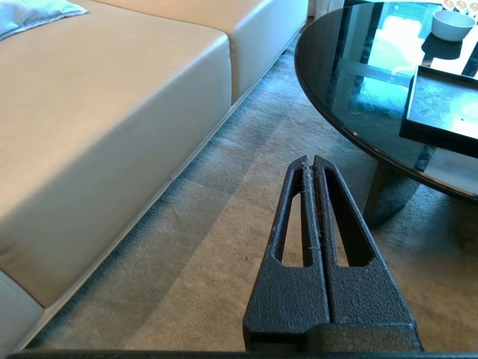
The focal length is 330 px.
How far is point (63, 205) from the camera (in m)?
0.572
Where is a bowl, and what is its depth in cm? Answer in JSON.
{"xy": [452, 24], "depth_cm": 96.8}
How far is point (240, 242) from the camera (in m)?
0.949
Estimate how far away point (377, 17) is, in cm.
103.2
